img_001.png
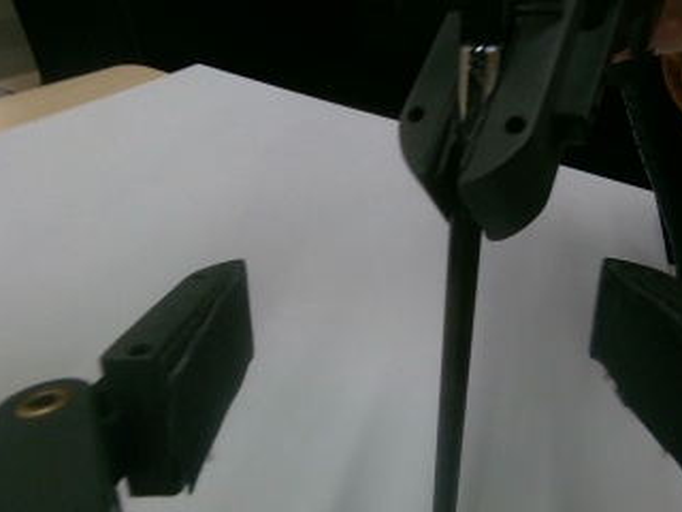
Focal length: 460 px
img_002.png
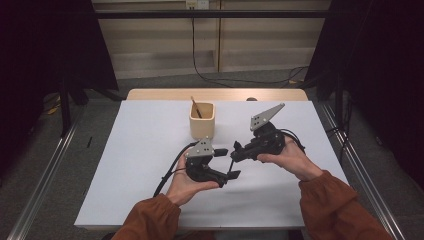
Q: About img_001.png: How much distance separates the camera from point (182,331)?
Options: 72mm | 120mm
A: 72mm
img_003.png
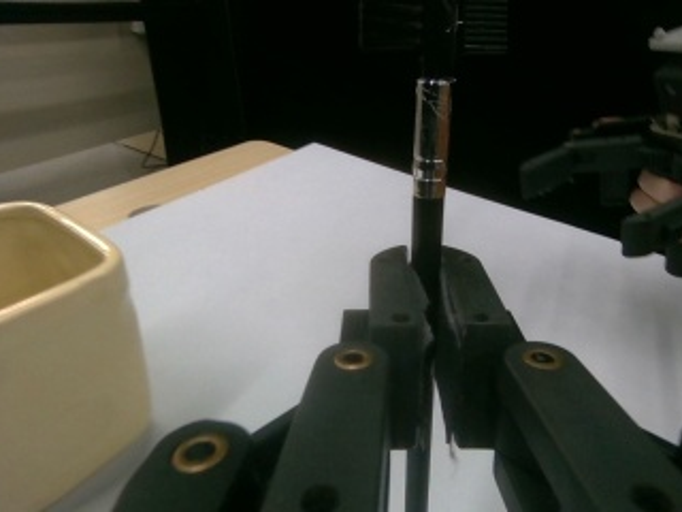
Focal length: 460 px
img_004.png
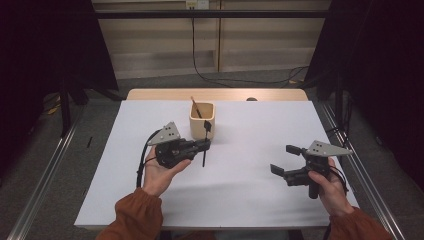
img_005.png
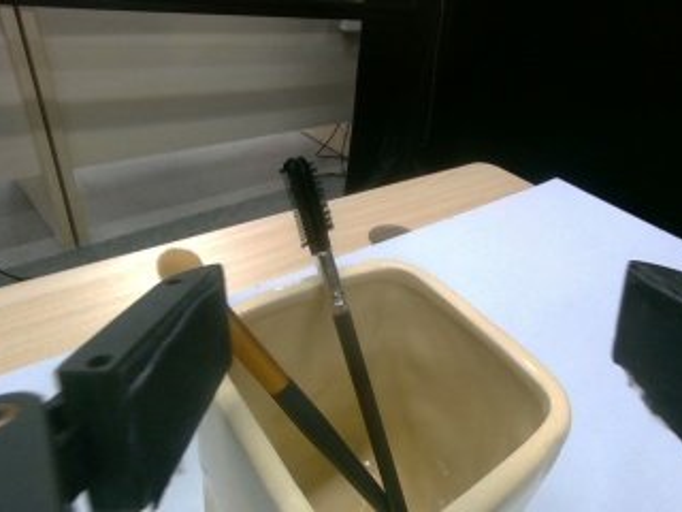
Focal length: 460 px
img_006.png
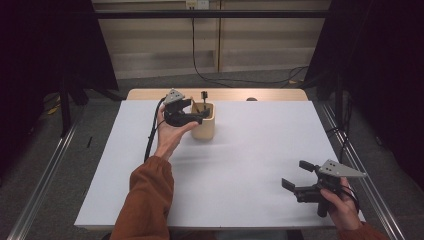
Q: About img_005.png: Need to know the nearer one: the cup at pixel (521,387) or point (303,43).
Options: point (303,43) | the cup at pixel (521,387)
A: the cup at pixel (521,387)
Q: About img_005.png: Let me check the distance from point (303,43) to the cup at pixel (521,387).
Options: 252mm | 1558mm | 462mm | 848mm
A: 1558mm
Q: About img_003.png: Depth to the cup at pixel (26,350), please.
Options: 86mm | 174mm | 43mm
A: 174mm
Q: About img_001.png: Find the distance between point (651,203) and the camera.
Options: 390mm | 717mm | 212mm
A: 390mm
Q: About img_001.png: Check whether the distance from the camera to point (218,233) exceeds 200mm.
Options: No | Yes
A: Yes
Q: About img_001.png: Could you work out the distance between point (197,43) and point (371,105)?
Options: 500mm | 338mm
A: 500mm
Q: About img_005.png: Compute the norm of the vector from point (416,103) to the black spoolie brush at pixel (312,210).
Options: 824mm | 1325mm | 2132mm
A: 1325mm
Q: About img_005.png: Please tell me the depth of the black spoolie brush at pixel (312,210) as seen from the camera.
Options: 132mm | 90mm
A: 132mm
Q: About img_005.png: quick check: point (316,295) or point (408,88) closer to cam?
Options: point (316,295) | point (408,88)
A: point (316,295)
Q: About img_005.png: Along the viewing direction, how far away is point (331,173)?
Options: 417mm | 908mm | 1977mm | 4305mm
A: 1977mm
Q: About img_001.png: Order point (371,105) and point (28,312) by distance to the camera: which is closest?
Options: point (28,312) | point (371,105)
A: point (28,312)
